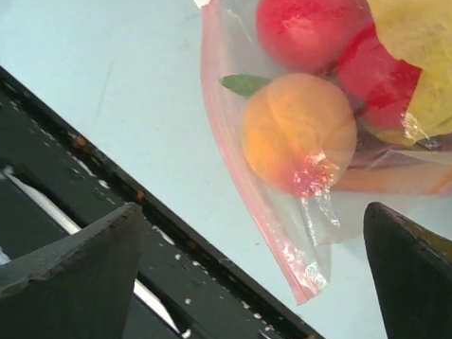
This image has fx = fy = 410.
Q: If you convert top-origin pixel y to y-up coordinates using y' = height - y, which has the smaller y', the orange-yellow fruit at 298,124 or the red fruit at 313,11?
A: the orange-yellow fruit
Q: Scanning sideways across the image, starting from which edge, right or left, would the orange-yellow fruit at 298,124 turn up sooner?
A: right
